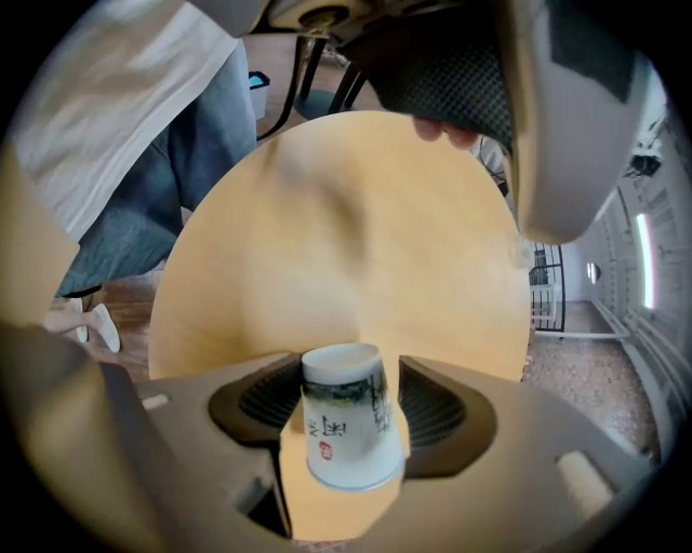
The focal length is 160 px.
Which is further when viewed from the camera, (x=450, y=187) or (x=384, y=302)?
(x=450, y=187)

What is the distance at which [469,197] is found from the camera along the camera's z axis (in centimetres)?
25.9

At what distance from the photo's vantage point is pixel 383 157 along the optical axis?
0.173 metres

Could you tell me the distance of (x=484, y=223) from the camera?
27.6 cm

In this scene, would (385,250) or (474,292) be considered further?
(474,292)

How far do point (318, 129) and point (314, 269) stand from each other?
0.155 metres

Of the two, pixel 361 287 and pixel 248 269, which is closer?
pixel 248 269

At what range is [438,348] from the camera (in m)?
0.181

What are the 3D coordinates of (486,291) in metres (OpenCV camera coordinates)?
(0.253, 0.030, 0.248)

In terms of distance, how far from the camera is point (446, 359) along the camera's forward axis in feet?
0.609

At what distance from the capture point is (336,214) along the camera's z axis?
0.465 ft

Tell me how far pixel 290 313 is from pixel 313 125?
19.4 centimetres

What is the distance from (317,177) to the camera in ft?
0.450

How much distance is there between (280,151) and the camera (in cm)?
12.4

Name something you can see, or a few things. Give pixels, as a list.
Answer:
- cup [343,426]

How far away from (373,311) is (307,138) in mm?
185

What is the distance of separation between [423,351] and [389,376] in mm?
53

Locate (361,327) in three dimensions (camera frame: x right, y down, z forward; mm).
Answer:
(12, 48, 142)
